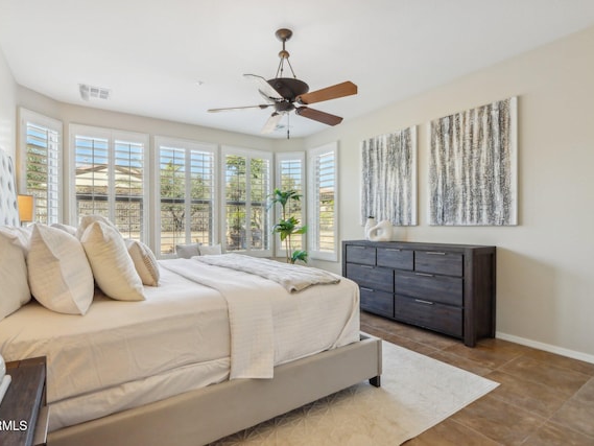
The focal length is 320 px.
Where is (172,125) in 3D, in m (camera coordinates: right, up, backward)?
(-1.95, 1.52, -4.95)

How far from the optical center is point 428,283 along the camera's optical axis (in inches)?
137

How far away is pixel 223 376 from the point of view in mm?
1680

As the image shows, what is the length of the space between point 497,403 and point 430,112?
3.12 meters

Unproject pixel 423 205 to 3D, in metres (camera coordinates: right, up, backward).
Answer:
(1.57, 0.22, -4.07)

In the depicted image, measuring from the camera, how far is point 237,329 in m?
1.71

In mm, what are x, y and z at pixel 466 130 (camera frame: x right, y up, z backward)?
(1850, 1020, -3593)

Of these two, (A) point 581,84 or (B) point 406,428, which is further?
(A) point 581,84

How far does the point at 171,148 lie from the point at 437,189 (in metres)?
3.85

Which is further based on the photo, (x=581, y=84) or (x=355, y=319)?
(x=581, y=84)

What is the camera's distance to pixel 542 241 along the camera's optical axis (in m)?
3.09

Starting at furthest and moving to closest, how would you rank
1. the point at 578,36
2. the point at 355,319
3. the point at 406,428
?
the point at 578,36 → the point at 355,319 → the point at 406,428

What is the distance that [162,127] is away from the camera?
4863 millimetres

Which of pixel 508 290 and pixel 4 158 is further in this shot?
pixel 508 290

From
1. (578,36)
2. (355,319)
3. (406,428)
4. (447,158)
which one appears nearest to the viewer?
(406,428)

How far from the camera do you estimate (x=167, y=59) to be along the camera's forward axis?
10.2ft

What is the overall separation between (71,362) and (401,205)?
386cm

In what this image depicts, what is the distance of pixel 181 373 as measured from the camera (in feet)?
5.09

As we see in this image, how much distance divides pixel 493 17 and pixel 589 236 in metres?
1.98

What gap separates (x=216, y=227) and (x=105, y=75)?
2637 millimetres

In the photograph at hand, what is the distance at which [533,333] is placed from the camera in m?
3.14

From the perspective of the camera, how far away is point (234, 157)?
18.2 feet

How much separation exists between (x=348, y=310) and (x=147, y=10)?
2.68 metres
